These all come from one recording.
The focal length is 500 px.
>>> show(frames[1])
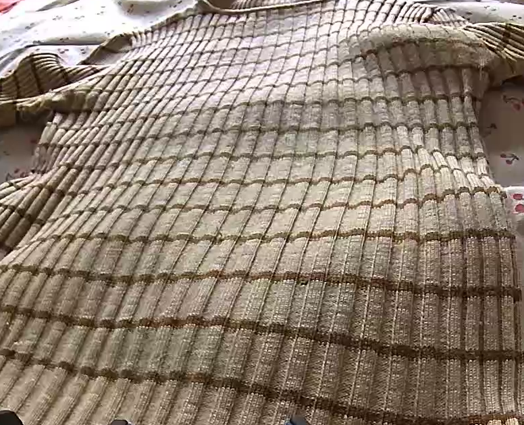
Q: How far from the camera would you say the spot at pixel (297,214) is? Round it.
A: Its depth is about 10 in.
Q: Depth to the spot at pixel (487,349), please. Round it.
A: Estimated at 7 in.
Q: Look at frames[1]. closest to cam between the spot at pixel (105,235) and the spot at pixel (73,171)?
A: Should be the spot at pixel (105,235).
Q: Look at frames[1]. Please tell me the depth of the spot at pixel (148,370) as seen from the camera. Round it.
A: It's about 8 in away.
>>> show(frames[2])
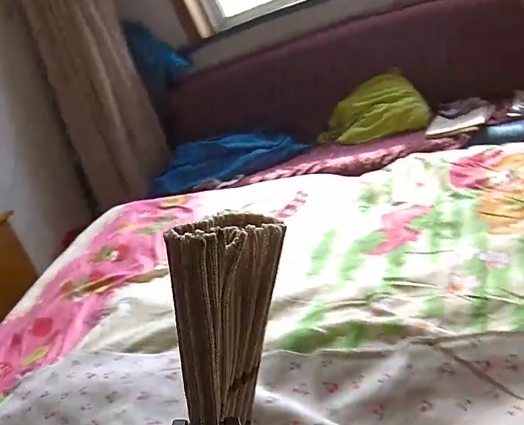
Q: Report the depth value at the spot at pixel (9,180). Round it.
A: Close to 81 in.
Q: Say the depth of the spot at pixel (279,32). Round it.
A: Roughly 84 in.
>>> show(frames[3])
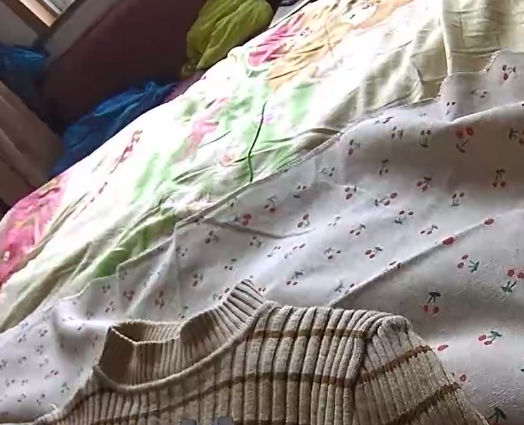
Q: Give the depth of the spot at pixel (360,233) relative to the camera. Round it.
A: I'd estimate 14 in.
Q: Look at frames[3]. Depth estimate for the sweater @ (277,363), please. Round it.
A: Depth: 11 in.
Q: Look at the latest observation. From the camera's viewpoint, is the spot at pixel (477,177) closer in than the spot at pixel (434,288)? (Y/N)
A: N
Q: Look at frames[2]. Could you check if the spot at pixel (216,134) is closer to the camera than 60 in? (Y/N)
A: N
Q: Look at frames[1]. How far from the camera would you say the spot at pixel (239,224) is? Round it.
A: 10 in.
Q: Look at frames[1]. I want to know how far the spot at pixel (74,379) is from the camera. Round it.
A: 8 in from the camera.
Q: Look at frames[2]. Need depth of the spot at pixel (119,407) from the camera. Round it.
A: Somewhere near 20 in.
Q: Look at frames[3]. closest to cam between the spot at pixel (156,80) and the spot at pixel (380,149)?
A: The spot at pixel (380,149) is the nearer one.
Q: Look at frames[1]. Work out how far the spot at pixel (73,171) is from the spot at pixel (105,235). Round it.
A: They're about 4 in apart.
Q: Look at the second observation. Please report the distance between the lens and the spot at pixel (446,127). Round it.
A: About 60 in from the camera.
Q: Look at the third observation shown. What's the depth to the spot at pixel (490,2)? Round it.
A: 17 in.
